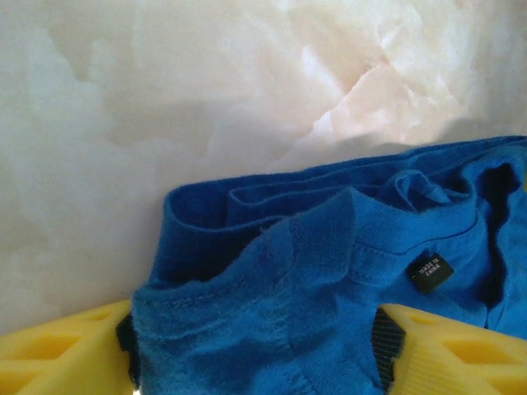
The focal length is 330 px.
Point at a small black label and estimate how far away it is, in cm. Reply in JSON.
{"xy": [428, 272], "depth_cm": 12.7}
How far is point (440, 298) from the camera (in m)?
0.131
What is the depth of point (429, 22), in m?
0.155
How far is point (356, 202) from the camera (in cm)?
9.3
